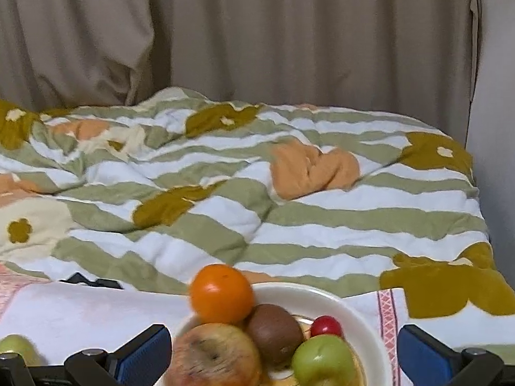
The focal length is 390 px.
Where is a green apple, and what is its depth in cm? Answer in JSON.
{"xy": [323, 365], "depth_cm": 30.4}
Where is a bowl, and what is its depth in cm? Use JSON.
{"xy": [306, 303], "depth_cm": 38.7}
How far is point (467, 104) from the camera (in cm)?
117.6
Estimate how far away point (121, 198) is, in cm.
87.4
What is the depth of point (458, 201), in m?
0.81
